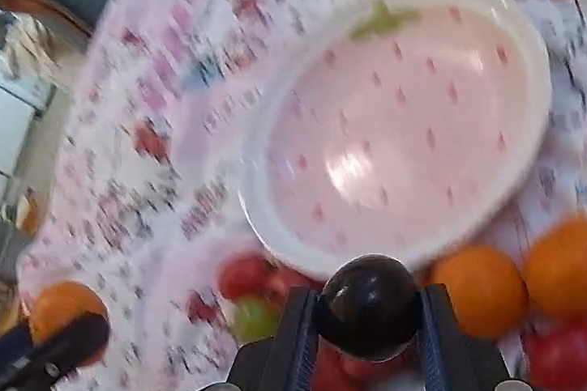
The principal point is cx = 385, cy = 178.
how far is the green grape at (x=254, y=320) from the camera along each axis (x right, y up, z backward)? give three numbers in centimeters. [-5.9, -7.8, -25.3]
